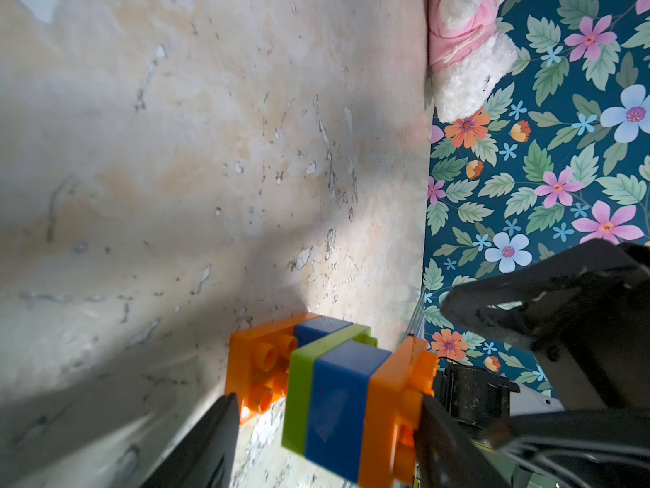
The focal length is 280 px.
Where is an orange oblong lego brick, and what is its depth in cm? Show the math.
Position in the image: (401, 379)
Endpoints: (366, 410), (418, 422)
Span in the image = √((418 - 366)² + (422 - 410)²) = 53 px
Physical span ≈ 1.6 cm
Distance = focal length · physical span / span in the image = 280 · 1.6 / 53 = 8.5 cm
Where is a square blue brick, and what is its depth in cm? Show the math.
Position in the image: (346, 367)
Endpoints: (310, 400), (364, 414)
Span in the image = √((364 - 310)² + (414 - 400)²) = 56 px
Physical span ≈ 1.8 cm
Distance = focal length · physical span / span in the image = 280 · 1.8 / 56 = 9.0 cm
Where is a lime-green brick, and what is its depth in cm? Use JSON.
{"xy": [305, 355], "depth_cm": 9.4}
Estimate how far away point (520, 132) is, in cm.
58.5
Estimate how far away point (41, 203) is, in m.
0.058
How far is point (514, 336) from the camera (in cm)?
13.5
